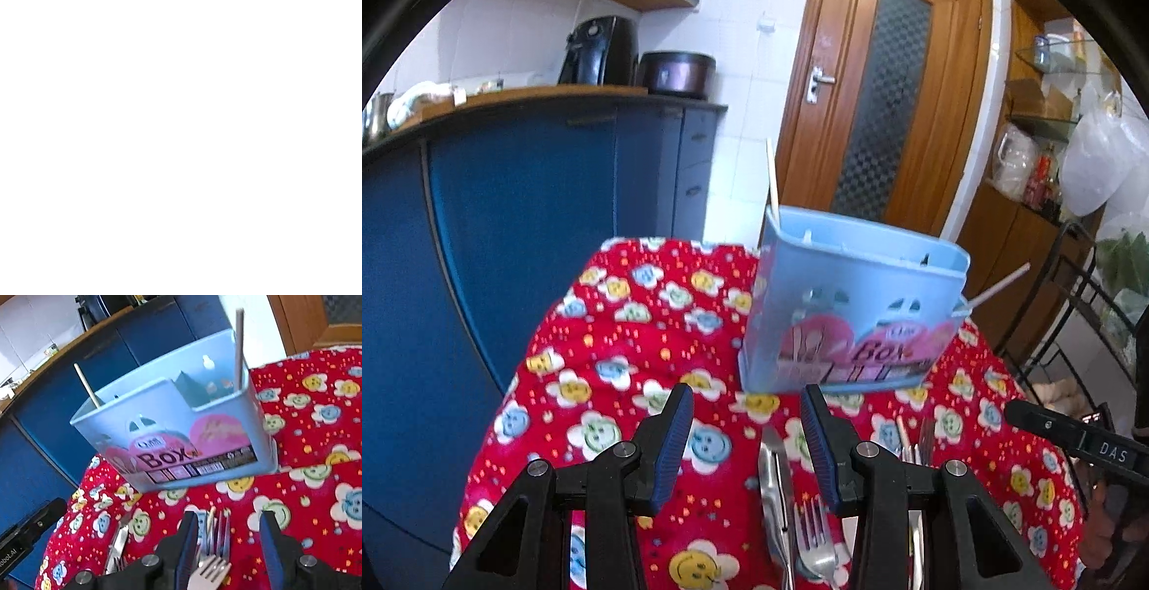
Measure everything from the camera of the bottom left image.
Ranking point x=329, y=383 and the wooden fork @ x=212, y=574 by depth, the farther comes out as point x=329, y=383.
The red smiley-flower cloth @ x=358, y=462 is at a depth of 15.7 cm.
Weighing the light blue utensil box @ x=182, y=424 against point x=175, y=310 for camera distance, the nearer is the light blue utensil box @ x=182, y=424.
